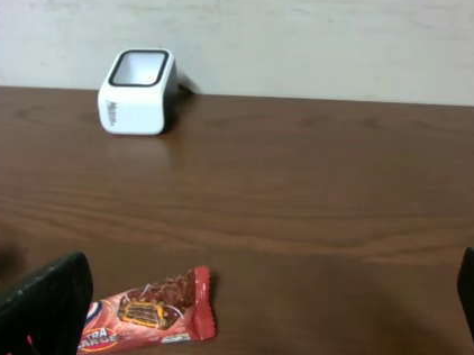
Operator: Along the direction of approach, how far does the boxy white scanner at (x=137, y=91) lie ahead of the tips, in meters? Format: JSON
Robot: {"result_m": 0.387}
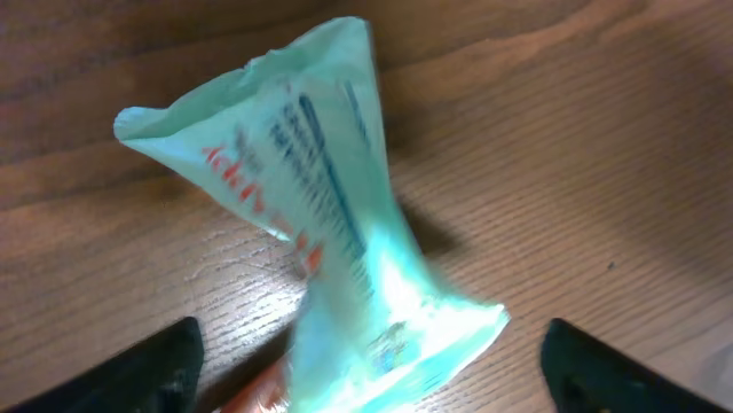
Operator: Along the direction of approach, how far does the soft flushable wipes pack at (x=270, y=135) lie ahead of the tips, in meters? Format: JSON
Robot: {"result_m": 0.033}
